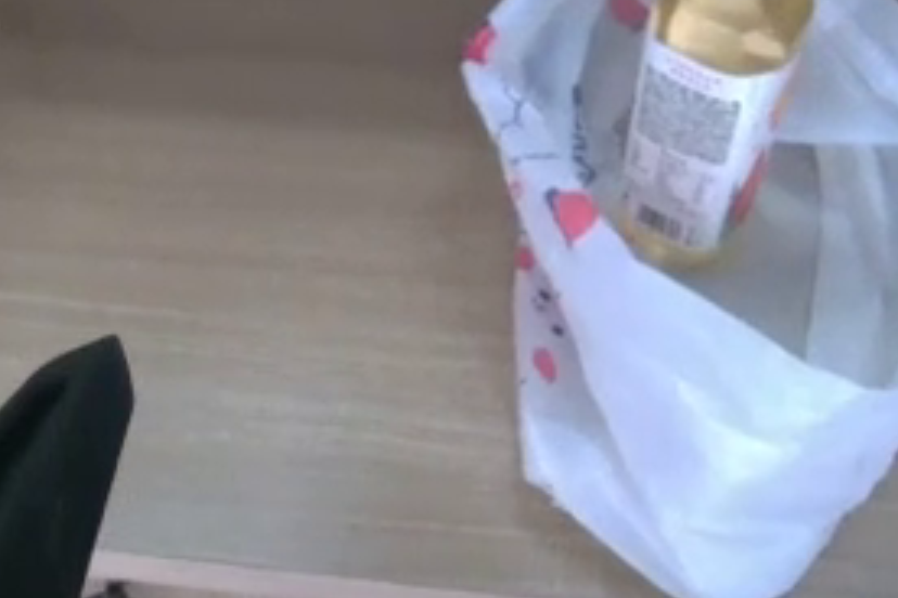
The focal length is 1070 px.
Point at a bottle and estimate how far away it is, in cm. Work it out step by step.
Position in the image: (736, 4)
Opposite edges: (645, 52), (785, 95)
Span in the image = sqrt((785 - 645)^2 + (95 - 52)^2) = 146 px
Real span: about 5.9 cm
Depth = focal length * real span / span in the image = 1070 * 5.9 / 146 = 43.2 cm
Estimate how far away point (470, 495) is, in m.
0.444
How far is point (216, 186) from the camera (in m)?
0.539
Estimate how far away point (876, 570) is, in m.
0.431
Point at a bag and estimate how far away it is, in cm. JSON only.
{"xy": [736, 385], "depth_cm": 35.0}
